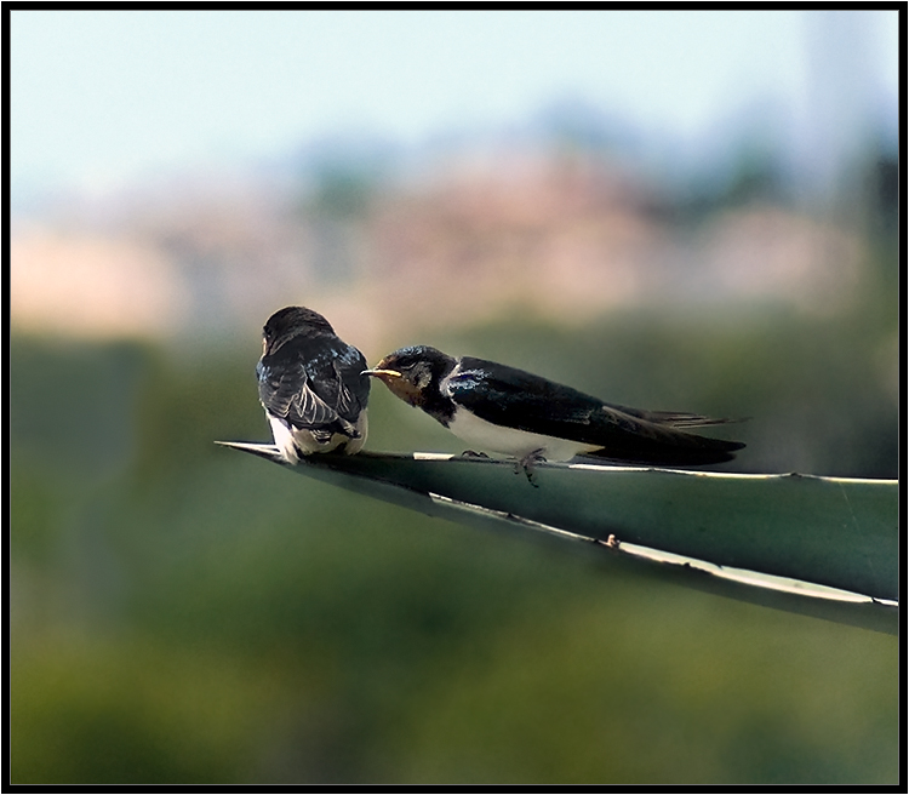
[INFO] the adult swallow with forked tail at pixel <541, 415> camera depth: 607 mm
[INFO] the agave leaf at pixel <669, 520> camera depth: 589 mm
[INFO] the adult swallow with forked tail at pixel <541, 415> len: 157 mm
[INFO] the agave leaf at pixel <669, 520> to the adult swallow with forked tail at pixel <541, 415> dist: 69 mm
